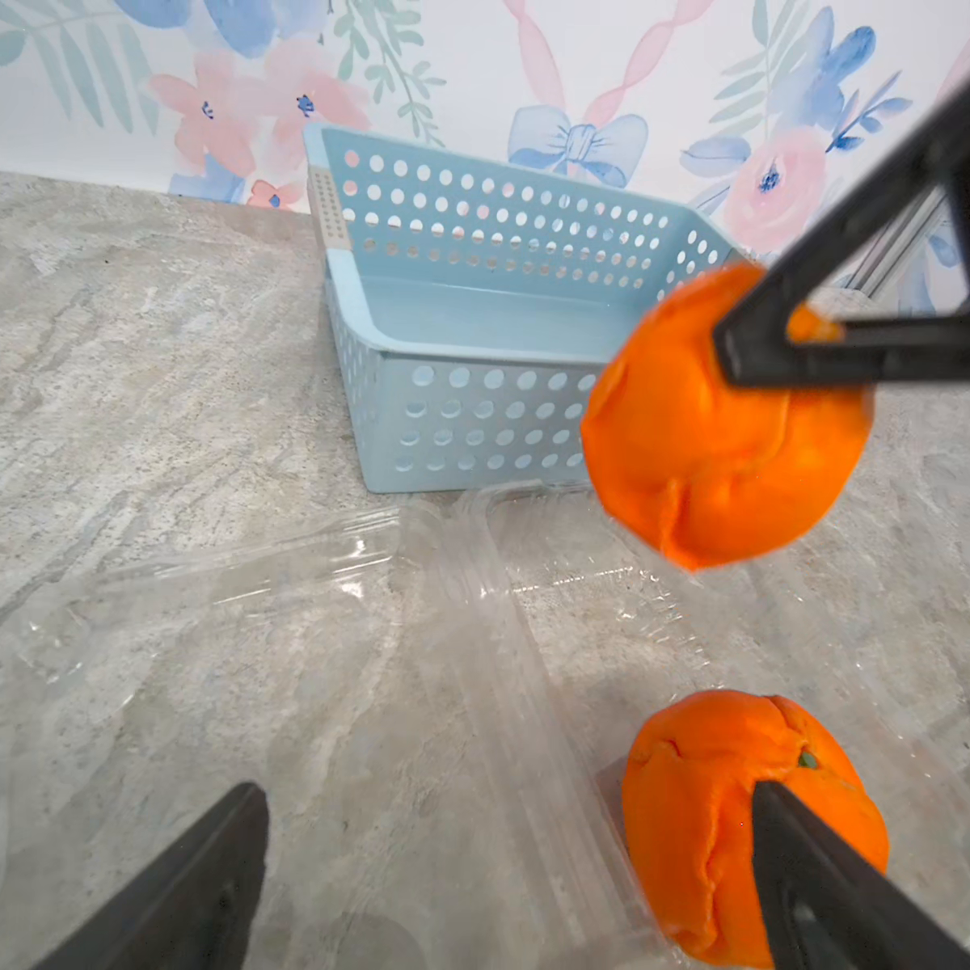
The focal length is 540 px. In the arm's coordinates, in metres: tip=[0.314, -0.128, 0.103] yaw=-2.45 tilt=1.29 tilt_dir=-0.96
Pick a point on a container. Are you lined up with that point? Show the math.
Container: at (617, 634)
Where the gripper would land if lowered straight down: (426, 921)
Offset right in the image ≈ 0.076 m
Offset up in the image ≈ 0.102 m
Image right, in the arm's axes = (cos(yaw), sin(yaw)) = (cos(-2.45), sin(-2.45)) = (-0.770, -0.638)
Image up, in the arm's axes = (-sin(yaw), cos(yaw)) = (0.638, -0.770)
Move = offset right * image right + offset up * image up = 0.076 * (-0.770, -0.638) + 0.102 * (0.638, -0.770) = (0.007, -0.127) m
Target = tip + move = (0.314, -0.128) + (0.007, -0.127) = (0.321, -0.255) m
Distance to move = sqrt(0.007^2 + (-0.127)^2) = 0.127 m
Lined up (within 0.02 m)? 0.127 >= 0.02, so no
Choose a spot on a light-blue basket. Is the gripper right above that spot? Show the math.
Light-blue basket: at (499, 271)
Where the gripper would land if lowered straight down: (426, 921)
Offset right in the image ≈ 0.009 m
Offset up in the image ≈ 0.372 m
Image right, in the arm's axes = (cos(yaw), sin(yaw)) = (cos(-2.45), sin(-2.45)) = (-0.770, -0.638)
Image up, in the arm's axes = (-sin(yaw), cos(yaw)) = (0.638, -0.770)
Move = offset right * image right + offset up * image up = 0.009 * (-0.770, -0.638) + 0.372 * (0.638, -0.770) = (0.230, -0.292) m
Target = tip + move = (0.314, -0.128) + (0.230, -0.292) = (0.544, -0.420) m
Distance to move = sqrt(0.230^2 + (-0.292)^2) = 0.372 m
Lined up (within 0.02 m)? 0.372 >= 0.02, so no
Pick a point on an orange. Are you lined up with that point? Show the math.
Orange: at (719, 742)
Where the gripper would land if lowered straight down: (426, 921)
Offset right in the image ≈ 0.068 m
Offset up in the image ≈ 0.029 m
Image right, in the arm's axes = (cos(yaw), sin(yaw)) = (cos(-2.45), sin(-2.45)) = (-0.770, -0.638)
Image up, in the arm's axes = (-sin(yaw), cos(yaw)) = (0.638, -0.770)
Move = offset right * image right + offset up * image up = 0.068 * (-0.770, -0.638) + 0.029 * (0.638, -0.770) = (-0.034, -0.066) m
Target = tip + move = (0.314, -0.128) + (-0.034, -0.066) = (0.280, -0.194) m
Distance to move = sqrt((-0.034)^2 + (-0.066)^2) = 0.074 m
Lined up (within 0.02 m)? 0.074 >= 0.02, so no
